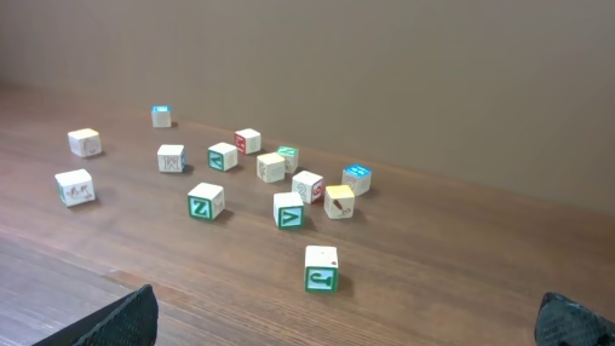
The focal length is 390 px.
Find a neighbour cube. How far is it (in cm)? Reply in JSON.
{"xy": [207, 194], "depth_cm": 44.6}
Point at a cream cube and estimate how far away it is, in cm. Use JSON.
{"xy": [82, 138], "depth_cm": 55.2}
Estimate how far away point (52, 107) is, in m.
0.734
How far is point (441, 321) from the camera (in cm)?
34.5
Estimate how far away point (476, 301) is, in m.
0.372
